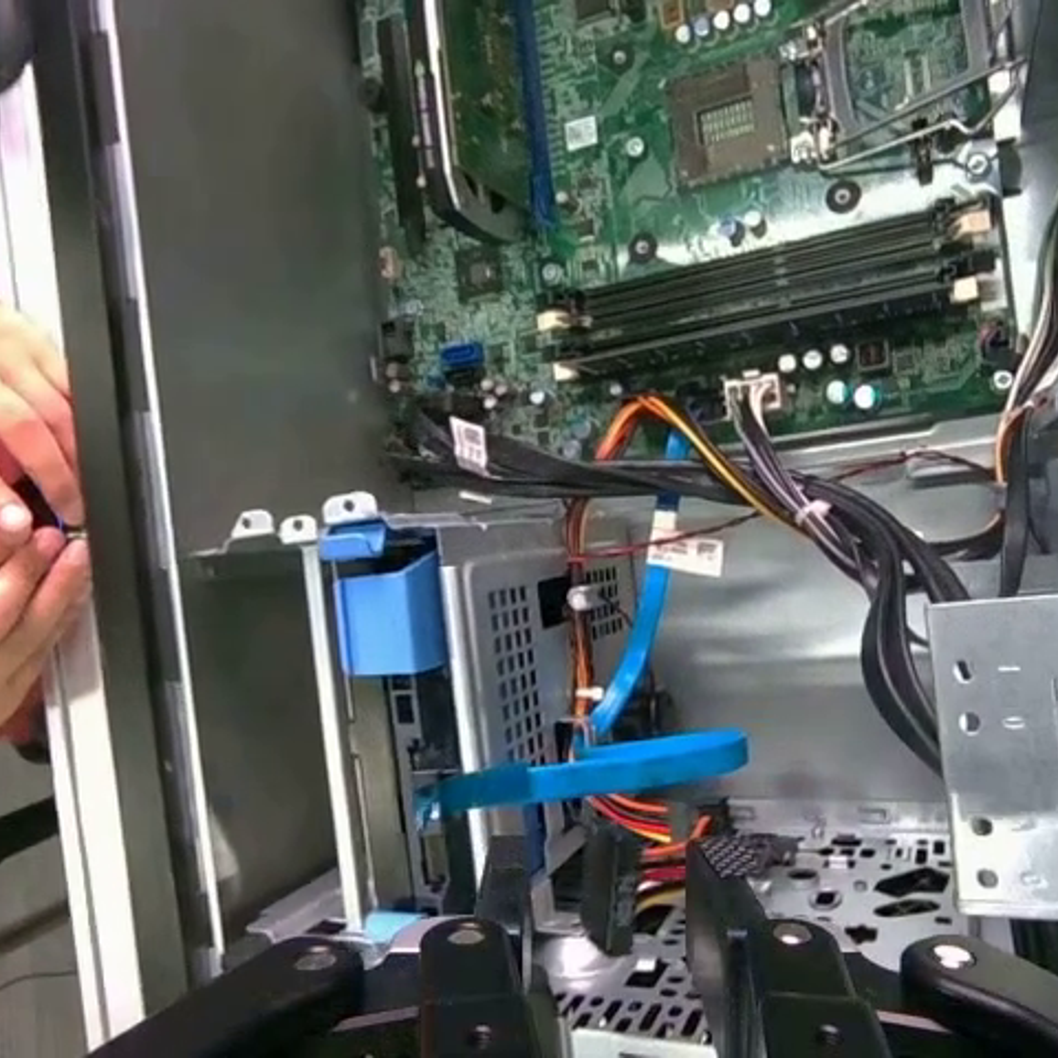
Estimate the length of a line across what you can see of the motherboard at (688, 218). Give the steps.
True size ≈ 24.5 cm
Opposite edges: (382, 233), (996, 204)
Size in pixels = √((996 − 382)² + (233 − 204)²) = 615 px
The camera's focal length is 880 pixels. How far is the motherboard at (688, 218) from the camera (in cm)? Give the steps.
Depth = focal length × true size ÷ size in pixels = 880 × 24.5 ÷ 615 = 35.1 cm
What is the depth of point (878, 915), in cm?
25.8
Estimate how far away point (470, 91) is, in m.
0.304
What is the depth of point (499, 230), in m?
0.324
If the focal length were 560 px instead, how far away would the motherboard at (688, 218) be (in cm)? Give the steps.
Depth = focal length × true size ÷ size in pixels = 560 × 24.5 ÷ 615 = 22.3 cm
